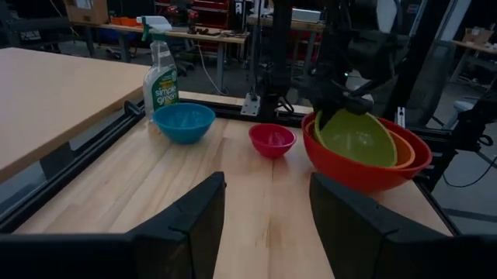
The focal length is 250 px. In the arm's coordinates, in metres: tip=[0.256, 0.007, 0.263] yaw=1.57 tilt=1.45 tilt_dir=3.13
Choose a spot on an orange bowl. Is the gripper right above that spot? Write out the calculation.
Orange bowl: pixel (366, 178)
Where the gripper would land: below the picture
Error right in the picture: about 0.219 m
Error up in the picture: about 0.286 m
Picture right, in the arm's axes = (cos(yaw), sin(yaw)) = (cos(1.57), sin(1.57)) = (0.001, 1.000)
Picture up, in the arm's axes = (-sin(yaw), cos(yaw)) = (-1.000, 0.001)
Move = error right * picture right + error up * picture up = 0.219 * (0.001, 1.000) + 0.286 * (-1.000, 0.001) = (-0.286, 0.219) m
Goal = tip + move = (0.256, 0.007) + (-0.286, 0.219) = (-0.030, 0.226) m
Distance to move = sqrt((-0.286)^2 + 0.219^2) = 0.360 m
Lined up (within 0.02 m)? 0.360 >= 0.02, so no
